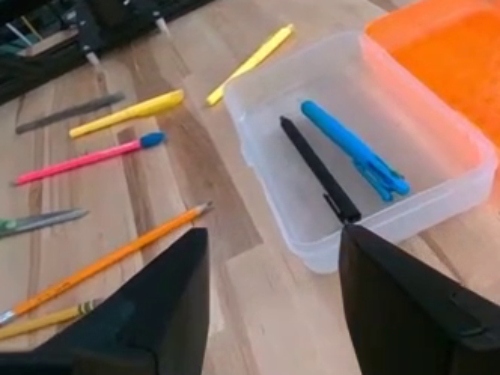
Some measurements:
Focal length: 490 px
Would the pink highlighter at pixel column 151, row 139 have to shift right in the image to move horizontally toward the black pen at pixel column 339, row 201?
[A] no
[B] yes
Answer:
[B]
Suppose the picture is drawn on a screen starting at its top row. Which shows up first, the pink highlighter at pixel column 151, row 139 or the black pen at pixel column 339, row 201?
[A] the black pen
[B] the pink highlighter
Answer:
[B]
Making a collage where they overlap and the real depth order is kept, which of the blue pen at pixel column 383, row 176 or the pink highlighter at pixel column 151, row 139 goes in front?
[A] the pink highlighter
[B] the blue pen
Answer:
[B]
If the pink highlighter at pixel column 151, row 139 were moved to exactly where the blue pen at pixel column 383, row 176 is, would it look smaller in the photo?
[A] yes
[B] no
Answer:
[B]
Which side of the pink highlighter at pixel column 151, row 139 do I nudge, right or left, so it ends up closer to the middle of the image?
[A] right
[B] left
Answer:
[B]
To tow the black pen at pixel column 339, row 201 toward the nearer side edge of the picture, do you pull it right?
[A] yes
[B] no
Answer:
[A]
